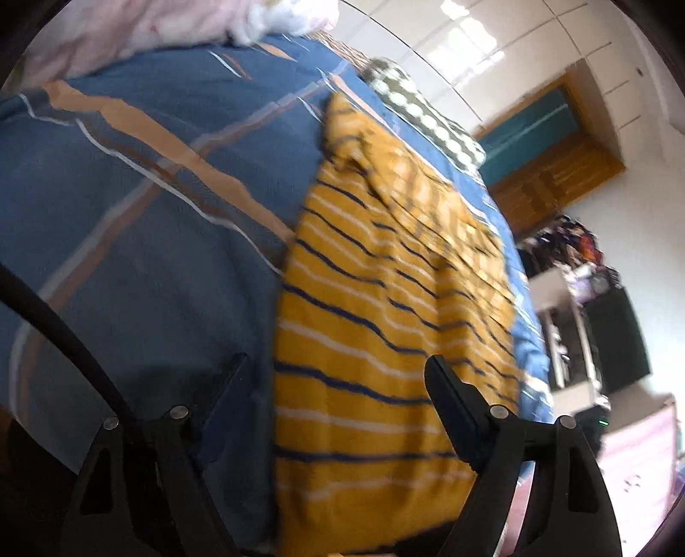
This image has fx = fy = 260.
How far does the spot at pixel column 168, row 195 sit from the spot at pixel column 339, row 189, in m? about 0.148m
Looking at this photo, would you say the spot at pixel column 168, row 195 is nearer to the camera than the spot at pixel column 349, row 138? Answer yes or no. yes
Give me the depth of the spot at pixel column 157, row 440. Give it in m. about 0.051m
